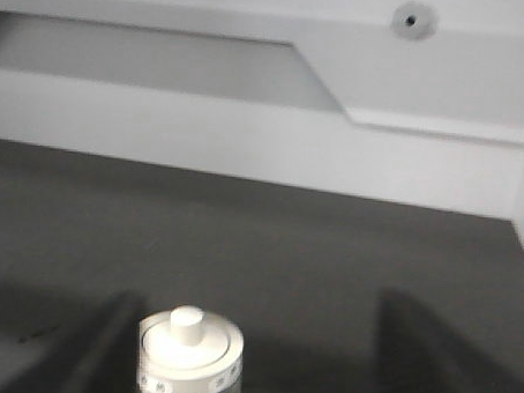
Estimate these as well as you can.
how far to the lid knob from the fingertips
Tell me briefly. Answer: 0.289 meters, roughly.
